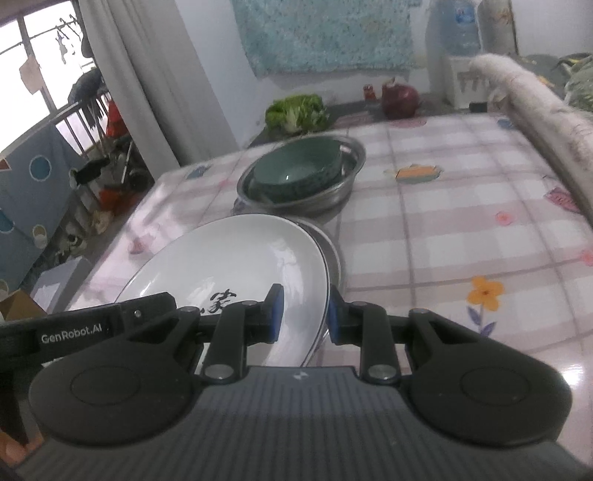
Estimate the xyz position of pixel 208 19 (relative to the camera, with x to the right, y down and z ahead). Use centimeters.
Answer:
(-63.7, -144.3, 144.2)

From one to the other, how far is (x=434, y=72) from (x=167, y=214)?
6.541ft

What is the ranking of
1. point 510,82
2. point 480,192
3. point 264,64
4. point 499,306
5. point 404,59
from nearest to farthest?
point 499,306, point 480,192, point 510,82, point 404,59, point 264,64

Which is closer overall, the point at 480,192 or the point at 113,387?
the point at 113,387

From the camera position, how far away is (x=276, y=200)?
30.9cm

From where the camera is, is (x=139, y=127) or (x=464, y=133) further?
(x=139, y=127)

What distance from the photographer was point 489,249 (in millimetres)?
217

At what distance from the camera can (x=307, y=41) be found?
1698mm

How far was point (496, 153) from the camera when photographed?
1.043 feet

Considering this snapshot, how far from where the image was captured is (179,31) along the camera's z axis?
4.231ft

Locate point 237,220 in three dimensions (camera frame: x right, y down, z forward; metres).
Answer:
(-0.047, -0.005, 0.206)

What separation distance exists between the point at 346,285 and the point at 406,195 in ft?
0.461

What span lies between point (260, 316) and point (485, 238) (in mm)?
237

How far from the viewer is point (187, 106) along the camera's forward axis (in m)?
1.626

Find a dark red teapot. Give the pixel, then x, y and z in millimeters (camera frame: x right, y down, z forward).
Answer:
(400, 96), at (227, -296, 549)

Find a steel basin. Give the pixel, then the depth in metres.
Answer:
[334,189], 0.285 metres

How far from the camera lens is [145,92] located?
4.586 feet

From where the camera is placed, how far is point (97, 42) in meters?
1.021

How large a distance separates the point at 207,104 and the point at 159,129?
356 millimetres
